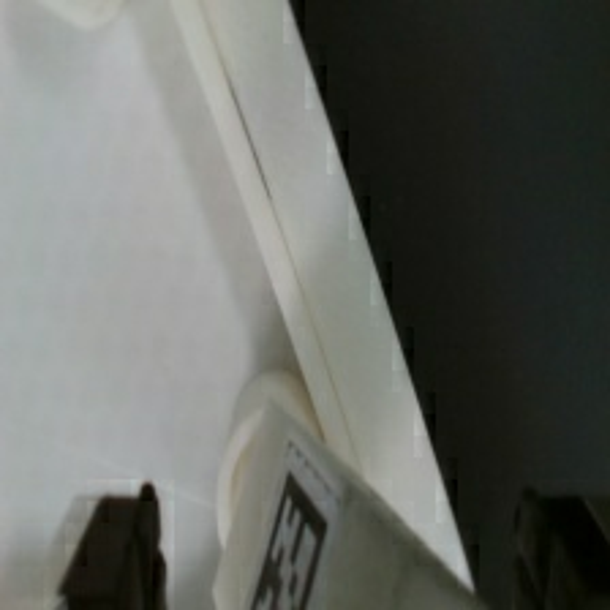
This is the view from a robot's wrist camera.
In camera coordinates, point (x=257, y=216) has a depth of 12.1 cm.
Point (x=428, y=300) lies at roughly 15.4 cm from the camera.
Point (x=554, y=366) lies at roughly 15.8 cm from the camera.
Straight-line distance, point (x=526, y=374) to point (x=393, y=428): 6.2 cm.
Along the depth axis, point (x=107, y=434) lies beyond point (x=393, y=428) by 2.2 cm.
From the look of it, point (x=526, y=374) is 15.8 cm from the camera.
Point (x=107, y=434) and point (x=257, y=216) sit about 7.4 cm from each other.
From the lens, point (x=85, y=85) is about 14.1 cm away.
